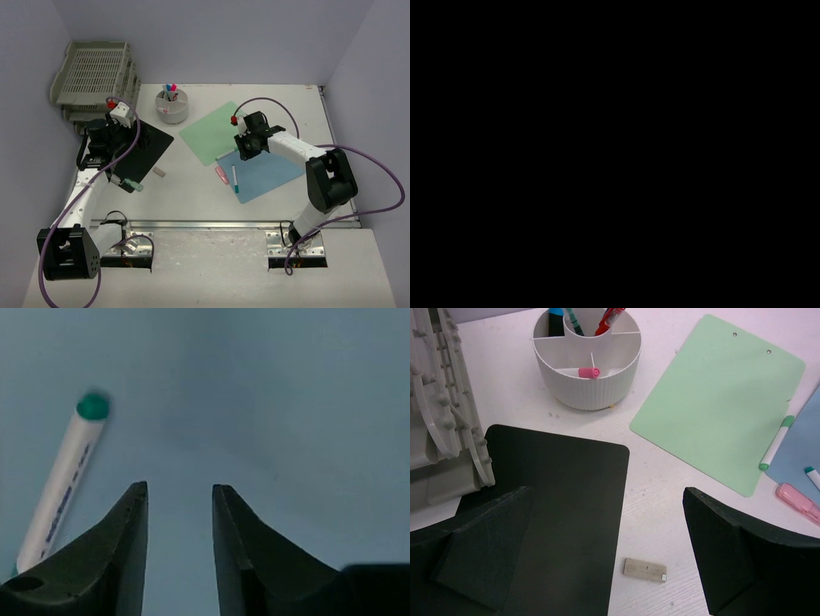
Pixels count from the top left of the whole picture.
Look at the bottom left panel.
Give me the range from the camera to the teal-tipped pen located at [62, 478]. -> 8 inches.
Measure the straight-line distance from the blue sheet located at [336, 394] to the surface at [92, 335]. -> 4 inches.
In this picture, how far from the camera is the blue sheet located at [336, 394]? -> 7 inches.
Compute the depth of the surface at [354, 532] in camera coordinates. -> 9 inches.
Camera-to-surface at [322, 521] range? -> 8 inches.
